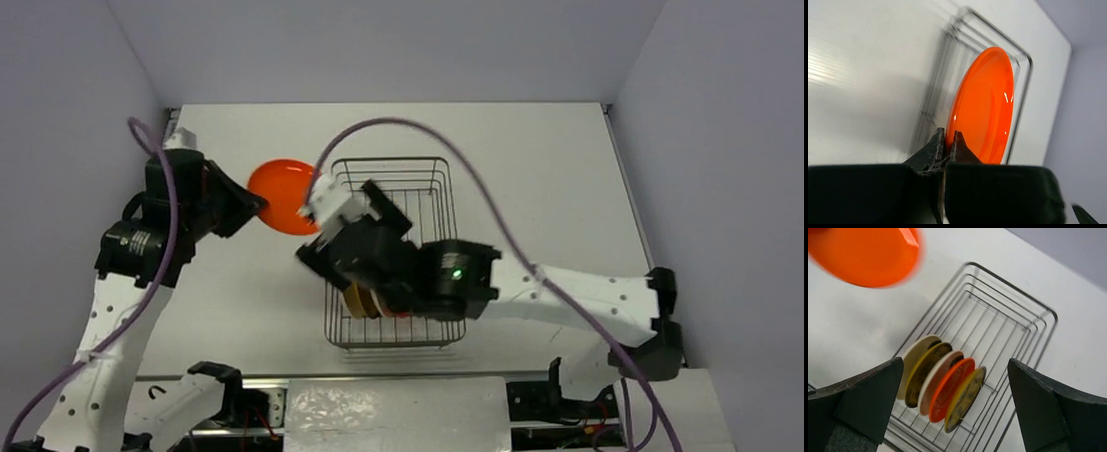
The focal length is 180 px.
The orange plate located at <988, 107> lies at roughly 21.0cm from the camera.
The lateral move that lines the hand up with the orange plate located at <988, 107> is 4.0cm to the right.
